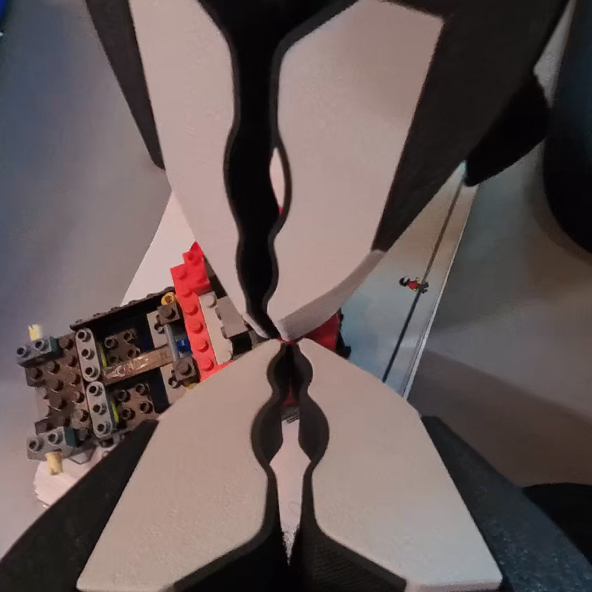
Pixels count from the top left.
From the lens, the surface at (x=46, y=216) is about 0.232 metres away.
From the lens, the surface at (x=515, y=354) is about 0.163 metres away.
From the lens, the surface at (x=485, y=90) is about 0.075 metres away.
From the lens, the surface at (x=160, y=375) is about 0.179 metres away.
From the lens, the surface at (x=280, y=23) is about 0.101 metres away.
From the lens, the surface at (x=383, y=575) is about 0.058 metres away.
